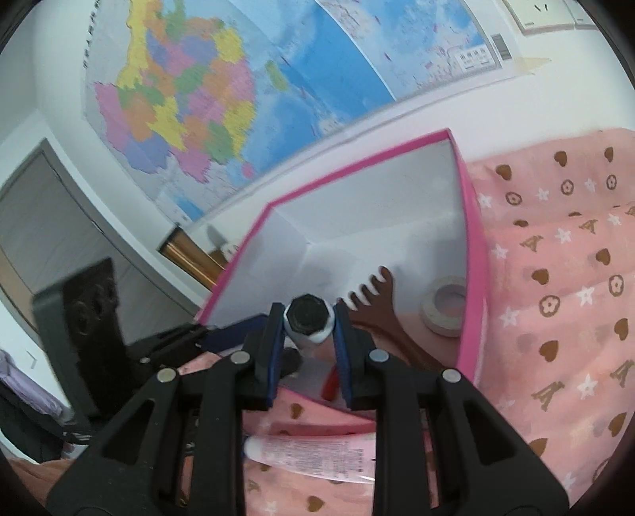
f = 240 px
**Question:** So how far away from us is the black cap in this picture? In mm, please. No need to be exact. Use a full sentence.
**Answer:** From the viewpoint of this photo, the black cap is 116 mm away.

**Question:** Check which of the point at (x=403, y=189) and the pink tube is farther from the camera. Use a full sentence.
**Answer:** Ranking the point at (x=403, y=189) and the pink tube by depth, the farther comes out as the point at (x=403, y=189).

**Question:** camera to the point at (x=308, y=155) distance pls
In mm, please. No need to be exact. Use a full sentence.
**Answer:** The point at (x=308, y=155) sits 332 mm from the camera.

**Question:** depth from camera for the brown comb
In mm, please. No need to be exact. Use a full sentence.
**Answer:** From the lens, the brown comb is about 193 mm away.

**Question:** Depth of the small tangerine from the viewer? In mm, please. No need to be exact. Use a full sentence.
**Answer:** I can't answer that: there isn't a small tangerine in the photo.

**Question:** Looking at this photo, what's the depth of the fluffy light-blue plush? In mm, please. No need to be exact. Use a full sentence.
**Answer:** This image doesn't seem to have a fluffy light-blue plush in it.

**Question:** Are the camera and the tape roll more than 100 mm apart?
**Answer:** yep

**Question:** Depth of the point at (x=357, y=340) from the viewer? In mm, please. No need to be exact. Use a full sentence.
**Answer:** The point at (x=357, y=340) appears at a camera distance of 87 mm.

